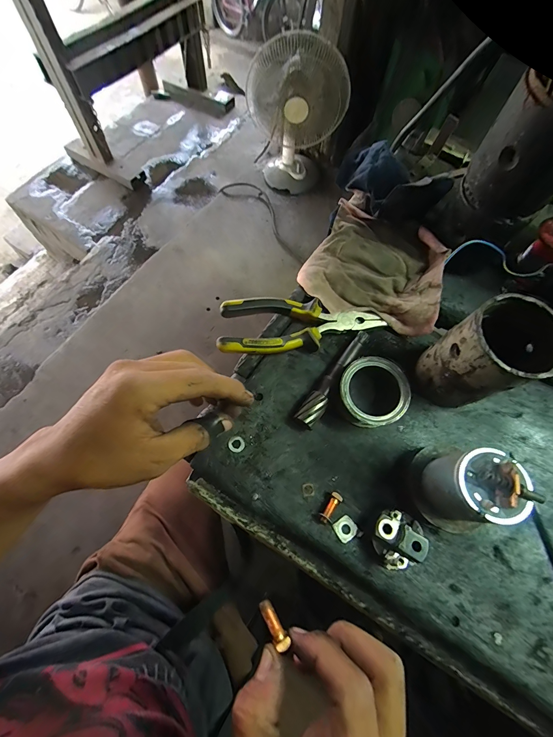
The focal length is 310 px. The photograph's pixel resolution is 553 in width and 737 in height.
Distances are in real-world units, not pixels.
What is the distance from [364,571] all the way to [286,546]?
0.070 m

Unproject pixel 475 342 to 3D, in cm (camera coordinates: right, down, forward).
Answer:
(14.8, -2.0, 23.2)

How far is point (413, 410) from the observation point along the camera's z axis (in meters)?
0.318

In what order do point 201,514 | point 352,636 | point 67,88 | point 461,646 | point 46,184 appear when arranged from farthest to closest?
1. point 46,184
2. point 67,88
3. point 201,514
4. point 461,646
5. point 352,636

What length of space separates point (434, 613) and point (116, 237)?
219.3cm

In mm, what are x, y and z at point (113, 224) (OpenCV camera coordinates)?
(-1011, -891, 1924)

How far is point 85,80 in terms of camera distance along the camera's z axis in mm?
1643

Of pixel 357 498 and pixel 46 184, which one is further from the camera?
pixel 46 184

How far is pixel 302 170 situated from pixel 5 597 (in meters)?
2.162

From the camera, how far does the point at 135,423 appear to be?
0.668 feet

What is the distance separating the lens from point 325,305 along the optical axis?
1.116 ft

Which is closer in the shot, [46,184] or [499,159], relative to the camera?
[499,159]

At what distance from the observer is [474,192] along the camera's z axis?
291mm

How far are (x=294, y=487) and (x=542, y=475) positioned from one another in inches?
9.45

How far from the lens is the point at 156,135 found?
228.7 cm

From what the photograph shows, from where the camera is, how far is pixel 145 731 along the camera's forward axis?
0.254 m

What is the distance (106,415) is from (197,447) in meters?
0.068

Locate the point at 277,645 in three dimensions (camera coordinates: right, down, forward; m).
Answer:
(0.001, 0.169, 0.190)

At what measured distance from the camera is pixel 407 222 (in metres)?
0.381

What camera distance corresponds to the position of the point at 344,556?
265 millimetres

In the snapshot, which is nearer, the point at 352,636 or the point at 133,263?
the point at 352,636

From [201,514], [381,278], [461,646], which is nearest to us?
[461,646]

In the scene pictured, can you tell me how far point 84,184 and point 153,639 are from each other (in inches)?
99.46
